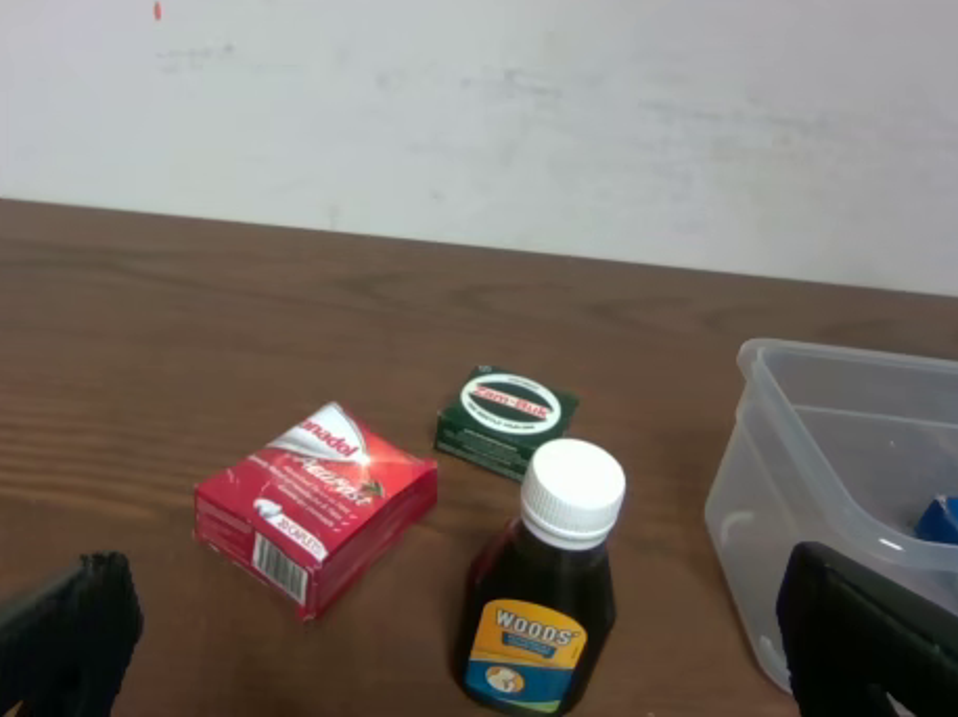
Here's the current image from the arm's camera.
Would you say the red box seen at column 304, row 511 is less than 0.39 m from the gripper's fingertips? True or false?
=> True.
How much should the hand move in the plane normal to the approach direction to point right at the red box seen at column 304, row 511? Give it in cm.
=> The in-plane displacement from the gripper axis to the red box seen at column 304, row 511 amounts to 6 cm left and 11 cm down.
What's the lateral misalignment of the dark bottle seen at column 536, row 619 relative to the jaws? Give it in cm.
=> 3 cm right, approximately.
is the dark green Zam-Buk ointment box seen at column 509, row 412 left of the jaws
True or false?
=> False.
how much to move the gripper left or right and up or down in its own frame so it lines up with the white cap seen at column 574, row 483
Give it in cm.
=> The alignment correction needed for the white cap seen at column 574, row 483 in the tool frame is 4 cm right and 6 cm down.
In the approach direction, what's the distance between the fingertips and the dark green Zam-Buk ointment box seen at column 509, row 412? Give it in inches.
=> 10 in along the approach axis.
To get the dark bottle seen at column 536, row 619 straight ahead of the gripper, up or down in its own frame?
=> To aim directly at the dark bottle seen at column 536, row 619, the end effector must shift, in its own frame, down.
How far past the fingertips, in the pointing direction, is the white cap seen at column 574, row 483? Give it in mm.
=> Approximately 94 mm.
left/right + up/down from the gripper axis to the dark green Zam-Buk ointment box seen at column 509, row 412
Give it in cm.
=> The gripper should go 4 cm right and 13 cm down.
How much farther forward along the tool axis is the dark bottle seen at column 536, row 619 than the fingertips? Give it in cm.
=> Something like 9 cm.
